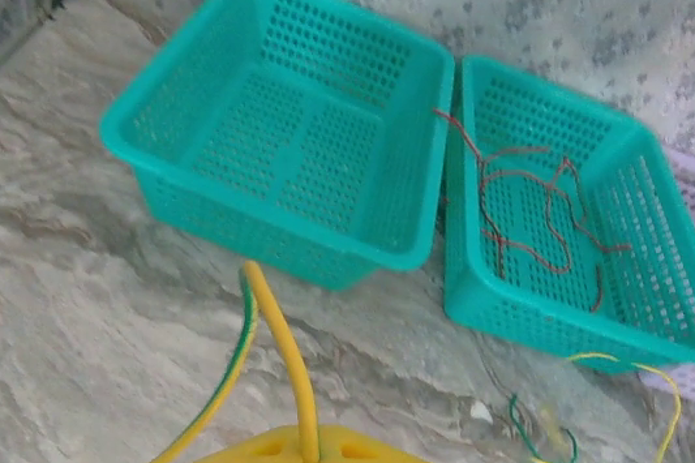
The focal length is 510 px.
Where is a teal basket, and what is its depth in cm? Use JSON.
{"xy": [278, 133], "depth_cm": 57.2}
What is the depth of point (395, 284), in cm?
50.0
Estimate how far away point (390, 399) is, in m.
0.43
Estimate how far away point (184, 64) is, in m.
0.46
